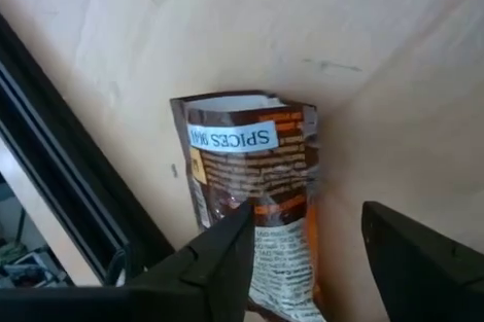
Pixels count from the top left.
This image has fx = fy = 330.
From the fingertips, how far forward (along the gripper axis) is the brown snack packet (centimetres)? Leave out the unit.
1.3
So is the brown snack packet left of the fingers, or right of them?
left
on the wrist cam picture how far up or down is the brown snack packet from where the fingers aim
Give it in centimetres. Leave out the unit. Count down as positive.
-2.4
